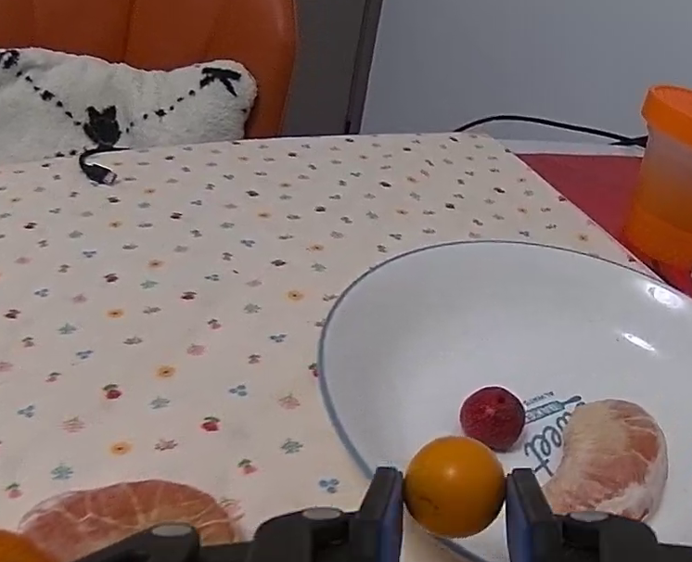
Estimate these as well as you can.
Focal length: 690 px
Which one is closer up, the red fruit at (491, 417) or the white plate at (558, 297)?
The red fruit is the nearer one.
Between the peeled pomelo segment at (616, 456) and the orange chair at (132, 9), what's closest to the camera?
I'd say the peeled pomelo segment.
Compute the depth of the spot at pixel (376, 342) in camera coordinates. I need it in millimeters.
Estimated at 265 mm.
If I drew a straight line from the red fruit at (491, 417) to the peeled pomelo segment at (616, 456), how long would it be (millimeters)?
About 47 mm apart.
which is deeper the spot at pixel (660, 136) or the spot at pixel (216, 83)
The spot at pixel (216, 83), it's more distant.
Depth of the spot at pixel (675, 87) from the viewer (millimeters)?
Somewhere near 414 mm.
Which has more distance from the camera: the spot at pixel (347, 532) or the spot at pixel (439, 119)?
It's the spot at pixel (439, 119).
